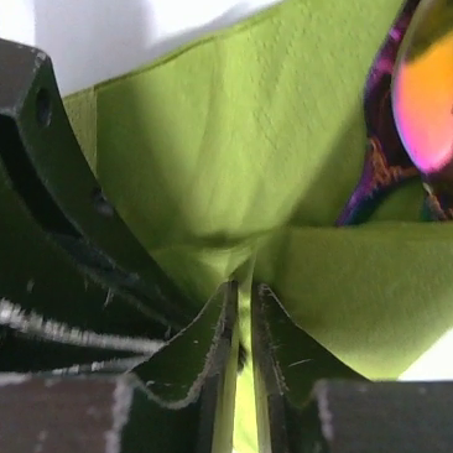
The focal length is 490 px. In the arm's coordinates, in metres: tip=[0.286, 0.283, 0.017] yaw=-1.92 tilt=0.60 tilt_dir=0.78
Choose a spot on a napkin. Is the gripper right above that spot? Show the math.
Napkin: at (255, 160)
Where the gripper would land: (244, 290)
Error right in the image ~ 0.004 m
Error up in the image ~ 0.046 m
Image right, in the arm's axes = (cos(yaw), sin(yaw)) = (cos(-1.92), sin(-1.92)) = (-0.342, -0.940)
Image up, in the arm's axes = (-sin(yaw), cos(yaw)) = (0.940, -0.342)
Move = error right * image right + error up * image up = 0.004 * (-0.342, -0.940) + 0.046 * (0.940, -0.342) = (0.042, -0.019) m
New position = tip + move = (0.286, 0.283) + (0.042, -0.019) = (0.328, 0.264) m
Length of the move = sqrt(0.042**2 + (-0.019)**2) = 0.046 m
Lined up (within 0.02 m)? 0.046 >= 0.02, so no
